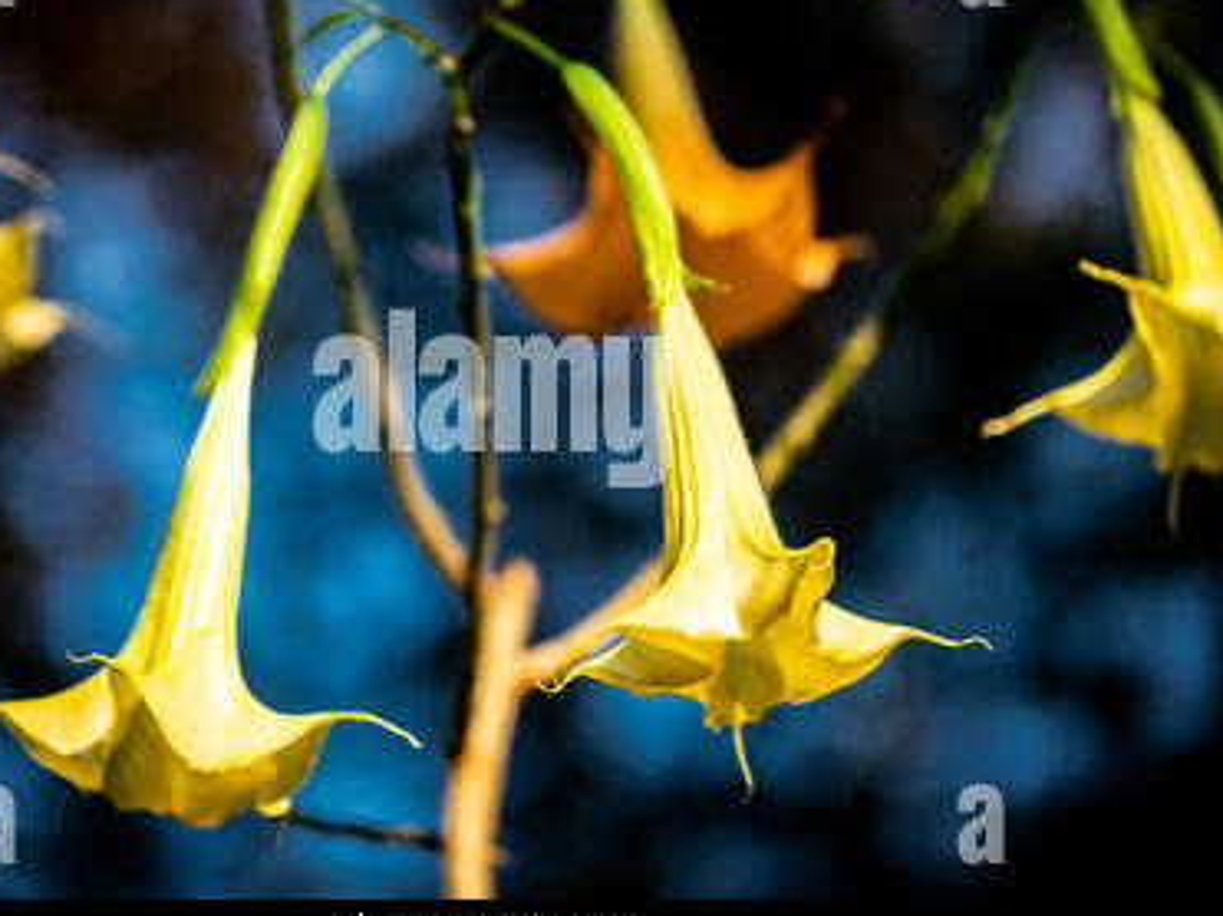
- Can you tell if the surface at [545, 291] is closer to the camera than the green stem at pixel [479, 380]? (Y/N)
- N
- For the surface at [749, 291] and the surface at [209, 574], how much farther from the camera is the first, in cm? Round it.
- 22 cm
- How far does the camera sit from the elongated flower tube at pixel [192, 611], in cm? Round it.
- 65 cm
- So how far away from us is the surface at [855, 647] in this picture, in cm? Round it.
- 61 cm
